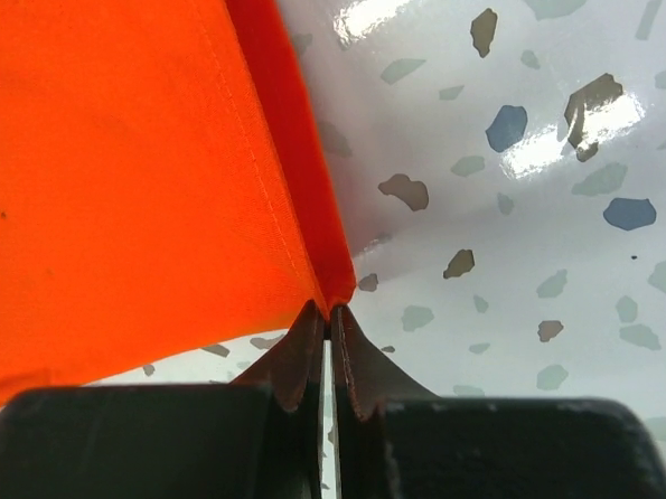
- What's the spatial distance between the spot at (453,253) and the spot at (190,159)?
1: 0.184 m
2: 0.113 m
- 2
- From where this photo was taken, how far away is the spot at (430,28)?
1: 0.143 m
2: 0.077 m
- 1
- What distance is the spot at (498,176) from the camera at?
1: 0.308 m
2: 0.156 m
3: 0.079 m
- 2
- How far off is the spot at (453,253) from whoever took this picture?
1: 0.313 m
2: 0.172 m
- 2
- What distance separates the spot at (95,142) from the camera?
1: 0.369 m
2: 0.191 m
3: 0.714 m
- 2
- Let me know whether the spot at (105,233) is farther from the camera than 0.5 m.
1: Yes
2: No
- 2
